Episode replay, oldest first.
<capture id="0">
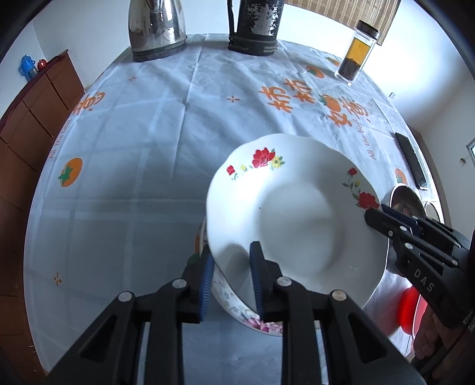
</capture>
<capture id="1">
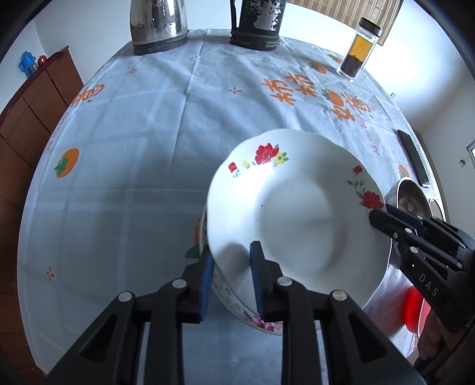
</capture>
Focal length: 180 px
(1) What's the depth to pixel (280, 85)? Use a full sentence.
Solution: Pixel (280, 85) has a depth from the camera of 27.7 cm.
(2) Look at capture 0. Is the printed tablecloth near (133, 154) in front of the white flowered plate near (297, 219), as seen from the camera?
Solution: No.
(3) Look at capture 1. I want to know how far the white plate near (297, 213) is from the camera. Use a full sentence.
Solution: The camera sees the white plate near (297, 213) at a depth of 15.8 cm.
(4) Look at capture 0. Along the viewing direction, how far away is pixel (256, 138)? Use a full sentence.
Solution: The distance from the camera to pixel (256, 138) is 23.8 cm.
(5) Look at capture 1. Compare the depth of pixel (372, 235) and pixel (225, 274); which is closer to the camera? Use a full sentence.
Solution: Between pixel (225, 274) and pixel (372, 235), the nearer to the camera turns out to be pixel (225, 274).
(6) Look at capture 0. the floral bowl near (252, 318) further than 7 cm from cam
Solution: Yes.
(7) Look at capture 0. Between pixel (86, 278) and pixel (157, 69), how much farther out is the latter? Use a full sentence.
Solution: With pixel (86, 278) set to zero depth, pixel (157, 69) sits at 15.3 cm.
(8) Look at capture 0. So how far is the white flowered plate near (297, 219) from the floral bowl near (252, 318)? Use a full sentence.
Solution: The white flowered plate near (297, 219) and the floral bowl near (252, 318) sit about 9.7 cm from each other.
